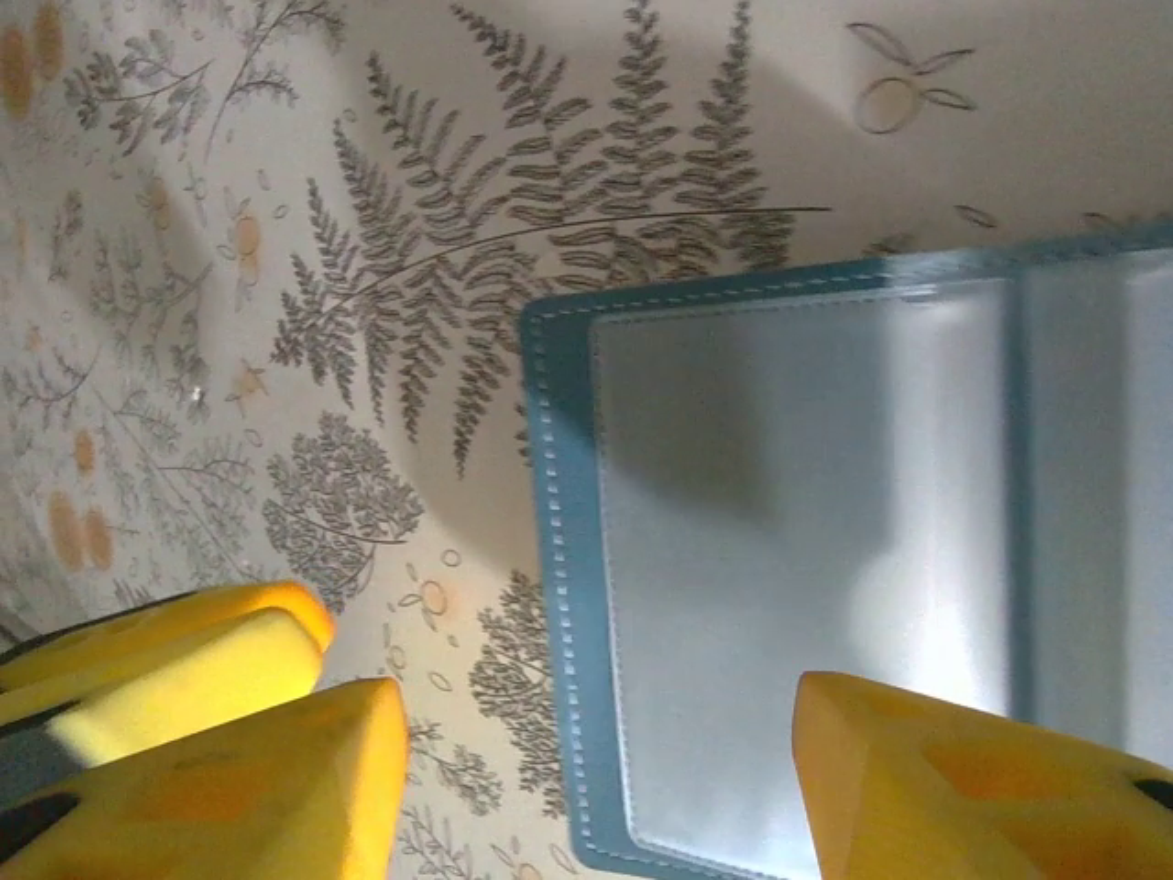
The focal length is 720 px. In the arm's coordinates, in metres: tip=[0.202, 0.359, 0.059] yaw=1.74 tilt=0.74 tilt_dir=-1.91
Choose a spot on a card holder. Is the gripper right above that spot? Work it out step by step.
Card holder: pixel (877, 468)
Spot straight below the gripper: (713, 640)
Gap right in the picture ≈ 0.025 m
Gap up in the picture ≈ 0.029 m
Picture right, in the arm's axes = (cos(yaw), sin(yaw)) = (cos(1.74), sin(1.74)) = (-0.168, 0.986)
Picture up, in the arm's axes = (-sin(yaw), cos(yaw)) = (-0.986, -0.168)
Move = gap right * picture right + gap up * picture up = 0.025 * (-0.168, 0.986) + 0.029 * (-0.986, -0.168) = (-0.033, 0.020) m
Target = tip + move = (0.202, 0.359) + (-0.033, 0.020) = (0.169, 0.379) m
Distance to move = sqrt((-0.033)^2 + 0.020^2) = 0.039 m
Lined up (within 0.02 m)? 0.039 >= 0.02, so no
